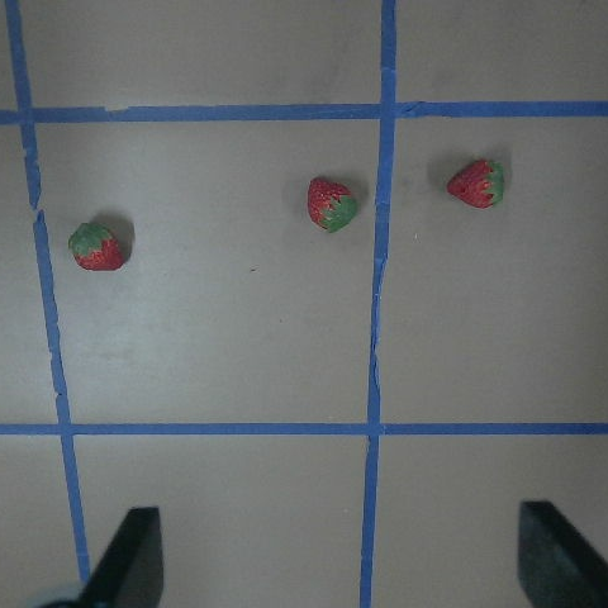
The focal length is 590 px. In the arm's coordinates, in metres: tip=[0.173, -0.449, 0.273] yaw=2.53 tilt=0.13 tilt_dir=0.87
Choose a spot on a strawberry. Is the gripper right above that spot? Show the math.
Strawberry: pixel (476, 184)
Spot straight below the gripper: (315, 295)
Gap right in the picture ~ 0.106 m
Gap up in the picture ~ 0.079 m
Picture right, in the arm's axes = (cos(yaw), sin(yaw)) = (cos(2.53), sin(2.53)) = (-0.819, 0.574)
Picture up, in the arm's axes = (-sin(yaw), cos(yaw)) = (-0.574, -0.819)
Move = gap right * picture right + gap up * picture up = 0.106 * (-0.819, 0.574) + 0.079 * (-0.574, -0.819) = (-0.132, -0.004) m
New position = tip + move = (0.173, -0.449) + (-0.132, -0.004) = (0.041, -0.453) m
Length of the move = sqrt((-0.132)**2 + (-0.004)**2) = 0.132 m
Lined up (within 0.02 m)? 0.132 >= 0.02, so no
